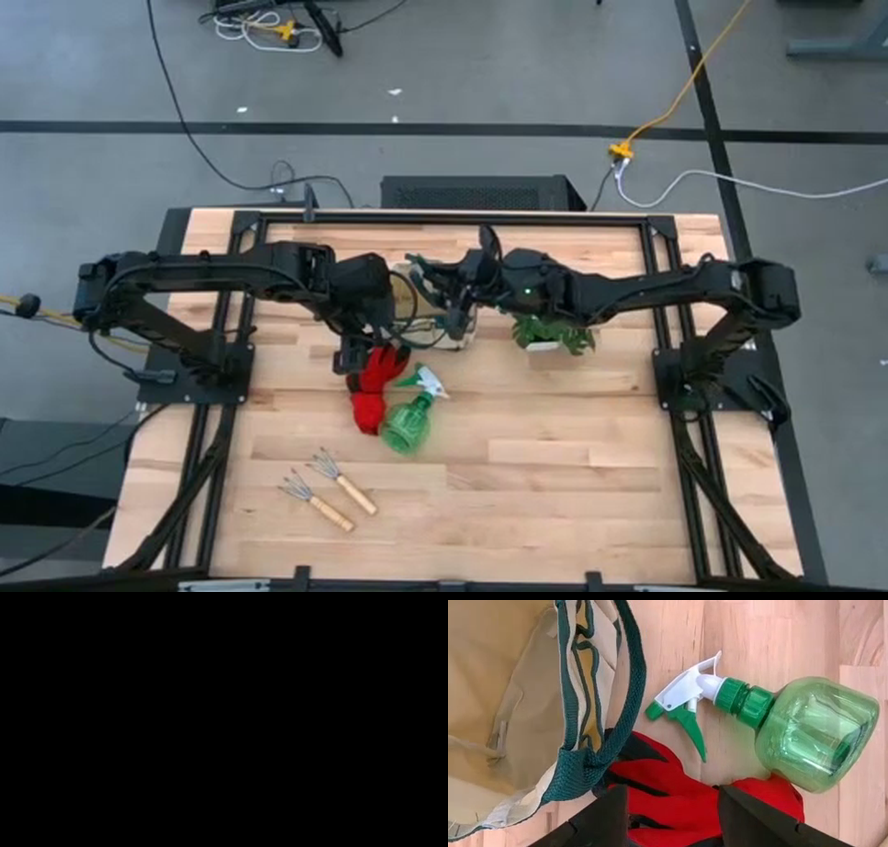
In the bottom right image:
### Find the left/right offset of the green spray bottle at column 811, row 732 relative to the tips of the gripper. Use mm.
right: 113 mm

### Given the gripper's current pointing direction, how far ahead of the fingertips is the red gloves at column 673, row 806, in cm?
around 10.4 cm

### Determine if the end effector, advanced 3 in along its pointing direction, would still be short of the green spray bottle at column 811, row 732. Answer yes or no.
yes

